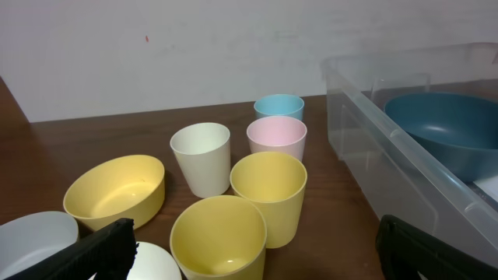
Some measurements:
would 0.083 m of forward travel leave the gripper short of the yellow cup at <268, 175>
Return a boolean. true
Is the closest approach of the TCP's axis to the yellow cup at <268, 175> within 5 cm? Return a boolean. false
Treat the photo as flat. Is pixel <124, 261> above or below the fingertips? below
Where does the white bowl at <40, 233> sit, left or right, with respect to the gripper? left
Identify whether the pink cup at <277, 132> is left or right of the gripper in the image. right
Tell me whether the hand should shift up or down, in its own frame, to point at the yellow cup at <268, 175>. down
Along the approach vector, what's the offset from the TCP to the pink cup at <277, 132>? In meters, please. ~0.254 m
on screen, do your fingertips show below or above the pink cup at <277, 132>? below
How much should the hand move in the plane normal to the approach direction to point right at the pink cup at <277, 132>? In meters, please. right 0.037 m; down 0.074 m
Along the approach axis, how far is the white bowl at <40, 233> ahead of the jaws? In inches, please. ~5.5 in
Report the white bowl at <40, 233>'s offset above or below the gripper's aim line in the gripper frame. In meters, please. down 0.152 m
